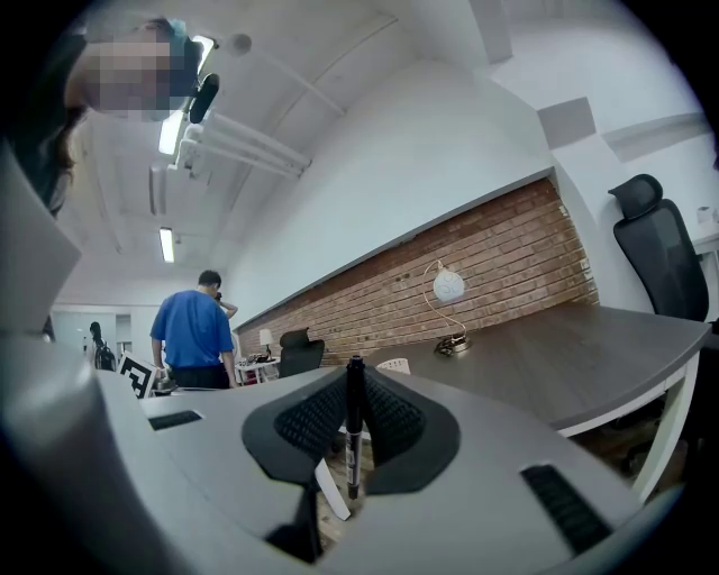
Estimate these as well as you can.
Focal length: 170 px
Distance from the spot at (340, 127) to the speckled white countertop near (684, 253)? I can't see the speckled white countertop here.
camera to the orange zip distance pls There isn't an orange zip in this view.
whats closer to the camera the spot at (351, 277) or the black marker The black marker
